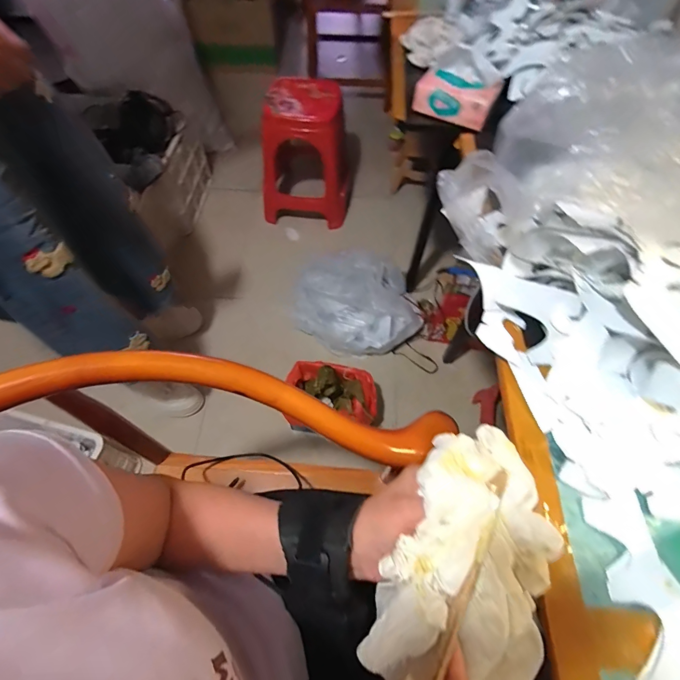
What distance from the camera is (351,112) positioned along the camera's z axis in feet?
6.161

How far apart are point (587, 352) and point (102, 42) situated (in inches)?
60.82

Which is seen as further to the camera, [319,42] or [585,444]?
[319,42]

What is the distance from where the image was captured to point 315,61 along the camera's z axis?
1983 mm

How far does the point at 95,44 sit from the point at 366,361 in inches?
50.72

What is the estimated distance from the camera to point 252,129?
168.6cm

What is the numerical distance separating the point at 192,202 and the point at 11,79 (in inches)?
44.17

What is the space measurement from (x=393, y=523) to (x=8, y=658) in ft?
0.724

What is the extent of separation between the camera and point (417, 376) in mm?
1248

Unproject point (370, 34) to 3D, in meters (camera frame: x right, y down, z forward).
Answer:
(0.159, -1.618, 1.973)

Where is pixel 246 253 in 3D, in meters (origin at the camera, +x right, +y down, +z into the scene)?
(-0.398, -0.366, 1.584)

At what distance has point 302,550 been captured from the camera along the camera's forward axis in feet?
0.992

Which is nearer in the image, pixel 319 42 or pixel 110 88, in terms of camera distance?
pixel 110 88

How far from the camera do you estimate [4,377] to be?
0.350m

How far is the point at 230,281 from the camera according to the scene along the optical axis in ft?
4.960

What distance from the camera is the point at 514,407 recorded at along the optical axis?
421mm

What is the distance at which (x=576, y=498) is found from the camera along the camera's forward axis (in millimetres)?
363

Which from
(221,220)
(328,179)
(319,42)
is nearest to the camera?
(328,179)

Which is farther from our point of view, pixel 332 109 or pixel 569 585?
pixel 332 109

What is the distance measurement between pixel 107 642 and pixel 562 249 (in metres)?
0.558

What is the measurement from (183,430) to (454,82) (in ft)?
3.498

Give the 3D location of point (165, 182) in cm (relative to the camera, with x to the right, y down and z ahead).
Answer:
(-57.7, -52.2, 123.6)

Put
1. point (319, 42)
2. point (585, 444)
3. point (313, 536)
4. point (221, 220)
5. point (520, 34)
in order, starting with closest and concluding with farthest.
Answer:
point (313, 536)
point (585, 444)
point (520, 34)
point (221, 220)
point (319, 42)
